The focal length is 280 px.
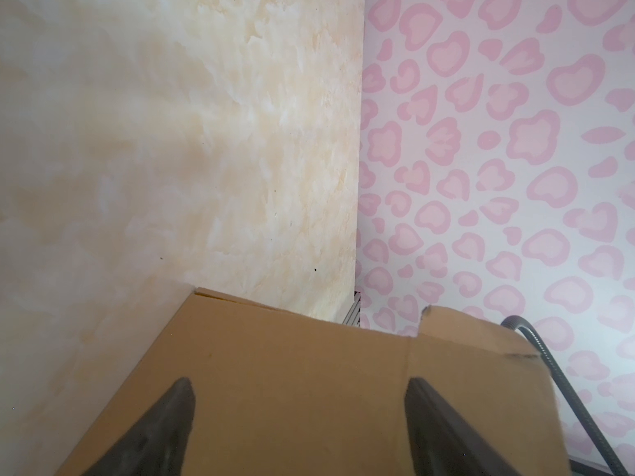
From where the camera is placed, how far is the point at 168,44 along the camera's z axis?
16.1 cm

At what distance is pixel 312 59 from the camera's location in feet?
1.13

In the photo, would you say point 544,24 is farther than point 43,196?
Yes

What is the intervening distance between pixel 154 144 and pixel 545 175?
25.70 inches

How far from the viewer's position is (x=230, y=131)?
0.22 m

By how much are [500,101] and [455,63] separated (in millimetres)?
107

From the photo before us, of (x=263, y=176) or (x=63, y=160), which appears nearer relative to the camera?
(x=63, y=160)

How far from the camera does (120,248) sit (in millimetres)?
146

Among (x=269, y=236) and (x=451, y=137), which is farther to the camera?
(x=451, y=137)

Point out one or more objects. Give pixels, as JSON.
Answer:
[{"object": "cardboard panel", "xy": [299, 330]}]

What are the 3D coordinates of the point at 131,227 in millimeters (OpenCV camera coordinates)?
(-107, -5, 150)

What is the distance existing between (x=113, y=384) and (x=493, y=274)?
68.3 cm

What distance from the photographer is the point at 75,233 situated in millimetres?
125

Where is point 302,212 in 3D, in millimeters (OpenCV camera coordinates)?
(-21, -31, 362)

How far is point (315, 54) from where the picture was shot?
348mm

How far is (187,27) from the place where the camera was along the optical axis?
17.2 cm

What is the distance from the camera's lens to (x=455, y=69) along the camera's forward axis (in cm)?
55.1

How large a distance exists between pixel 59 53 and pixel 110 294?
11.0 cm
